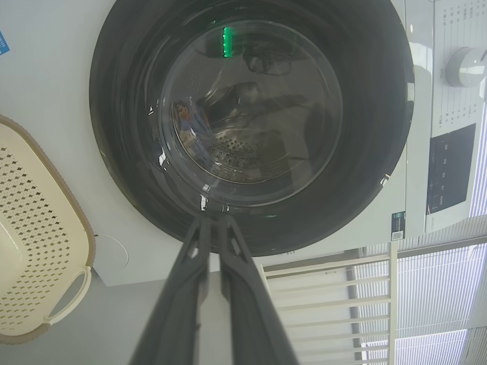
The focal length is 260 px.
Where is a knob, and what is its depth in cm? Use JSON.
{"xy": [466, 66], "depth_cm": 34.5}
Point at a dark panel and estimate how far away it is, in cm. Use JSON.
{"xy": [450, 167], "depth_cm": 42.5}
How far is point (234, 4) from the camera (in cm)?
34.4
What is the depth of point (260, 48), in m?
0.379
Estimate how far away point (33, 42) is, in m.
0.391
